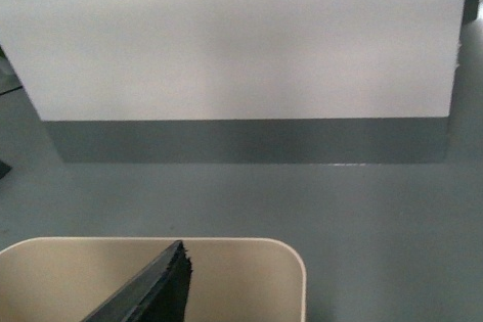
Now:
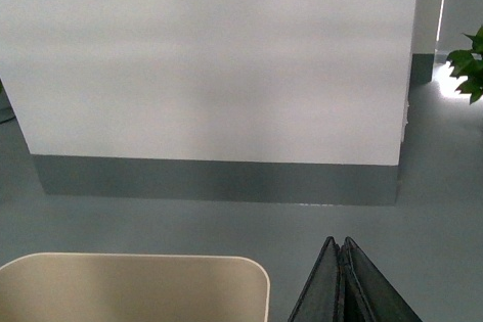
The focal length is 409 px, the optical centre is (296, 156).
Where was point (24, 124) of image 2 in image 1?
[30, 88]
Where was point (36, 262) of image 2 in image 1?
[35, 247]
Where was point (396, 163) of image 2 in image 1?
[446, 113]
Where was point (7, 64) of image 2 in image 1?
[1, 21]
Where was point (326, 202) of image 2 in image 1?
[365, 162]
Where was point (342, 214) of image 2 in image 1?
[383, 174]
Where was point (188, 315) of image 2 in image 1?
[213, 301]
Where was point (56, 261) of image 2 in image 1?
[57, 246]
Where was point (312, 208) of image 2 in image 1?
[349, 168]
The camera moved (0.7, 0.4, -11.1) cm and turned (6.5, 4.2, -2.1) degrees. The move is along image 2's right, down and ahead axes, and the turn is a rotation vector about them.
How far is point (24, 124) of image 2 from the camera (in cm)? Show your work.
In image 1: (30, 88)
Lens distortion: small
With the camera's turn undone = (30, 88) rotated by (-6.5, -4.2, 2.1) degrees = (-9, 122)
Parallax in x = -9 - 24 = -33 px
Pixels from centre = -9 - 296 = -305 px
Depth = (focal length · move right - pixels from centre · move ahead) / parallax = (409 · 0.7 - (-305) · (-11.1)) / (-33) = (286.3 - 3385.5) / (-33) = -3099.2 / (-33) = 93.9 cm
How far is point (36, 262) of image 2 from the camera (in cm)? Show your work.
In image 1: (35, 247)
Lens distortion: small
With the camera's turn undone = (35, 247) rotated by (-6.5, -4.2, 2.1) degrees = (-23, 292)
Parallax in x = -23 - 36 = -59 px
Pixels from centre = -23 - 296 = -319 px
Depth = (focal length · move right - pixels from centre · move ahead) / parallax = (409 · 0.7 - (-319) · (-11.1)) / (-59) = (286.3 - 3540.9) / (-59) = -3254.6 / (-59) = 55.2 cm
